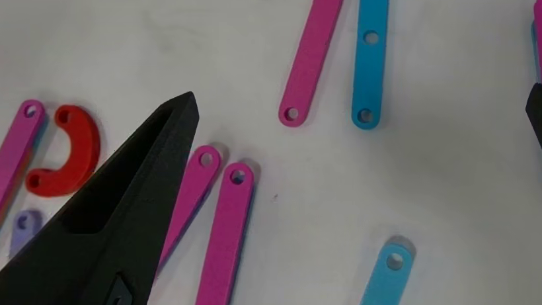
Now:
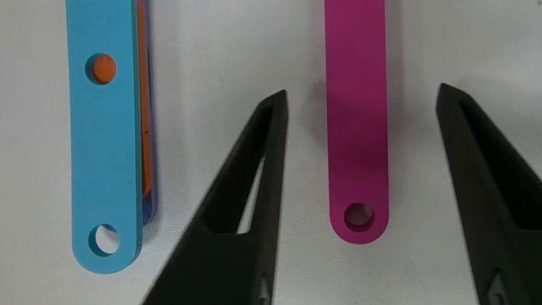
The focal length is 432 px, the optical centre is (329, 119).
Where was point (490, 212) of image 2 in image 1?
on the gripper
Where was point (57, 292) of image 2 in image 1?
out of view
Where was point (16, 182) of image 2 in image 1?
out of view
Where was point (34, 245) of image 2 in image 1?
out of view
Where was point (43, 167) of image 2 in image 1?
out of view
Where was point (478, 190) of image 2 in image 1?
on the gripper
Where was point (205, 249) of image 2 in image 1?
on the gripper
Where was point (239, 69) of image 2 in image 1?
out of view
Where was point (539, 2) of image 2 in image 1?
out of view
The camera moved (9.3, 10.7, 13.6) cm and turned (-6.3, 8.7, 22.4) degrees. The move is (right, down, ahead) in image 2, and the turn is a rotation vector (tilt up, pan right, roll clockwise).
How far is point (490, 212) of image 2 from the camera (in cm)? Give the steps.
Same point in image 1: it moves with the camera, so can't triangulate
Depth ≈ 9.6 cm
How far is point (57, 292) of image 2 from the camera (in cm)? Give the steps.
Same point in image 1: out of view, so can't triangulate
Depth ≈ 13.9 cm
